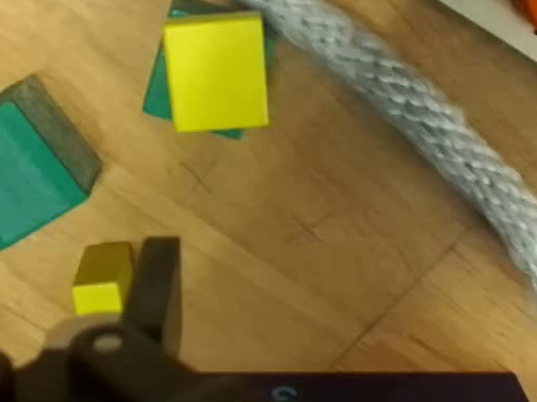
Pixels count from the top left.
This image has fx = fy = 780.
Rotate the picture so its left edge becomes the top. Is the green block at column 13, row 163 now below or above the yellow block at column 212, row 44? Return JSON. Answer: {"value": "above"}
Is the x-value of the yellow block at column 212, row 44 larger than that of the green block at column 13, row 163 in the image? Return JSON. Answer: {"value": "yes"}
